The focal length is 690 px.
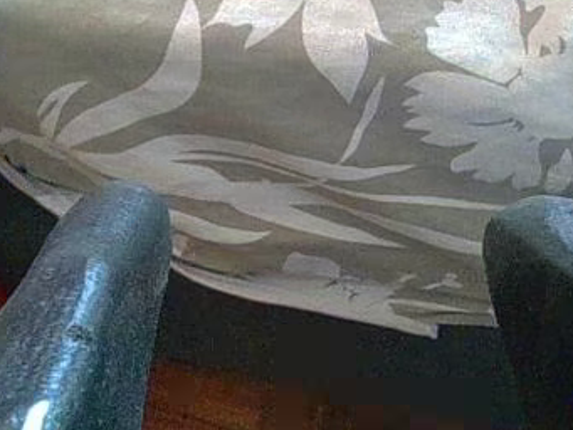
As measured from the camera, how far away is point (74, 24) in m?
0.28

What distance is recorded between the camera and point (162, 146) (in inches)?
12.39

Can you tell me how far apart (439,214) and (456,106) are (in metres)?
0.06

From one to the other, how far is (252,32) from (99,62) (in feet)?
0.24

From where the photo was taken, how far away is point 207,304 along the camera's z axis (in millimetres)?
428

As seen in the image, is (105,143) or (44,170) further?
(44,170)

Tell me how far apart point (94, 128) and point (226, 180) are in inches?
2.61

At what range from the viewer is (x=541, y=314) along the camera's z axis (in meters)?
0.08

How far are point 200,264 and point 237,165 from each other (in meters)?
0.09

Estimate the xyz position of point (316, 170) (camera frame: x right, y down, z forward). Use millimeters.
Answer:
(13, -20, 300)

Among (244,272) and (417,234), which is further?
(244,272)

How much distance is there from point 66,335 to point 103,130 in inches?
10.49

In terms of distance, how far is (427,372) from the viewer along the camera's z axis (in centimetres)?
41.0

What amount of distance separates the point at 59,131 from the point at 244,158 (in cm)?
9.3

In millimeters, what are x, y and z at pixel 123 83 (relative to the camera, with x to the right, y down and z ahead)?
(-71, -57, 291)

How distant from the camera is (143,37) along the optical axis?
27.3cm

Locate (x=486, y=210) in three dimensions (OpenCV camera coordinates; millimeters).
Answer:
(85, -2, 289)

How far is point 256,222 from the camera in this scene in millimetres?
344

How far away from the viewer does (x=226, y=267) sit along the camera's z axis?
1.237 feet

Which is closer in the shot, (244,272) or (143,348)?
(143,348)

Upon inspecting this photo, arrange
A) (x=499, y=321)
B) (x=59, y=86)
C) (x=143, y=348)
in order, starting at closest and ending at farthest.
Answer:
(x=143, y=348), (x=499, y=321), (x=59, y=86)

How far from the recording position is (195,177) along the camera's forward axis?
1.075 feet

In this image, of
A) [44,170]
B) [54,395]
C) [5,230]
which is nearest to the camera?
[54,395]
